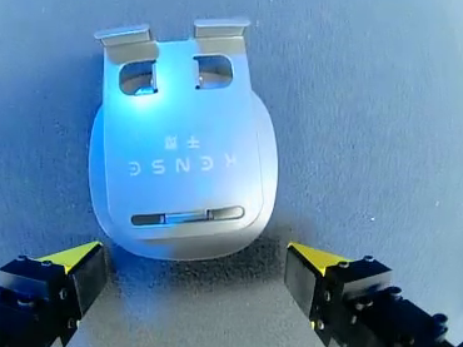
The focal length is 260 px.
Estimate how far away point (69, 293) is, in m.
0.070
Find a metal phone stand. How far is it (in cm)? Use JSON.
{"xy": [183, 159], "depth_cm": 9.5}
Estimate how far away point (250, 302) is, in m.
0.108
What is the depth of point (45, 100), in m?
0.114
